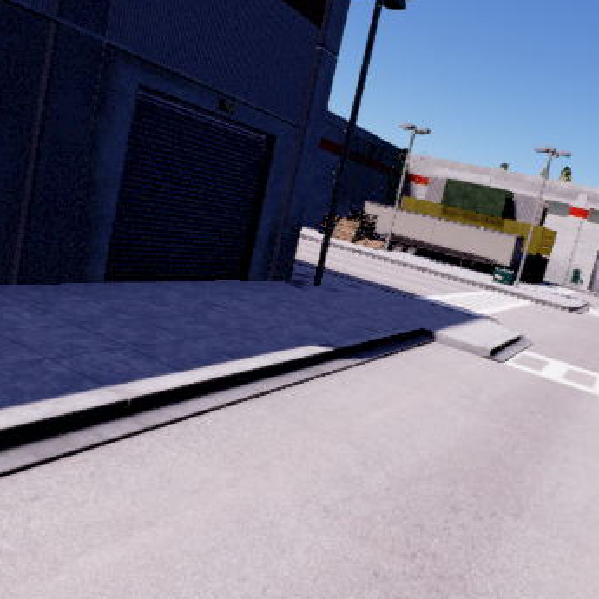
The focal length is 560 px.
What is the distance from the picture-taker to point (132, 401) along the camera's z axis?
7.30 metres

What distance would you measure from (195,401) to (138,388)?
0.82 metres

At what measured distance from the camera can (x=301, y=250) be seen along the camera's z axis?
32.6m

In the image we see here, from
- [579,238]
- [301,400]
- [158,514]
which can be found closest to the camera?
[158,514]

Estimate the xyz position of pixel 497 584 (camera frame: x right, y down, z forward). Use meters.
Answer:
(1.90, 2.71, 5.11)

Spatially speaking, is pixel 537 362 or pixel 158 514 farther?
pixel 537 362

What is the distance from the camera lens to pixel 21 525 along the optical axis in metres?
5.07

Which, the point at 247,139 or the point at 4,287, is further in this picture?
the point at 247,139

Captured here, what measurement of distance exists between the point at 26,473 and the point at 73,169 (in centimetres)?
752

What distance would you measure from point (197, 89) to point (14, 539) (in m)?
11.4

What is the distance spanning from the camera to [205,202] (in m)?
15.7

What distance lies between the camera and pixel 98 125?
39.9 ft

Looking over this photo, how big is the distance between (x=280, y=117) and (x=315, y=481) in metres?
12.2

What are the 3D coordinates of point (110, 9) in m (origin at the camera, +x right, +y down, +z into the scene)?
(-3.54, -5.62, 11.40)

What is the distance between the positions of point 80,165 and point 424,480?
911 centimetres

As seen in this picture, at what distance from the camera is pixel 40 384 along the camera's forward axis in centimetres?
724

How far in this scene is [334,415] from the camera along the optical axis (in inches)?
338

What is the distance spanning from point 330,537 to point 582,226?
197 feet

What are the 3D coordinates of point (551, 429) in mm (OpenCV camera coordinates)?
(4699, 2428, 9740)

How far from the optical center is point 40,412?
6.47m

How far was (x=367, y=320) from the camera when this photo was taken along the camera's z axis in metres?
15.0

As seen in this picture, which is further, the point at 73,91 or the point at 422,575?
the point at 73,91

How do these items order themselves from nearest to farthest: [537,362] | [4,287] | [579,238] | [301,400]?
[301,400]
[4,287]
[537,362]
[579,238]
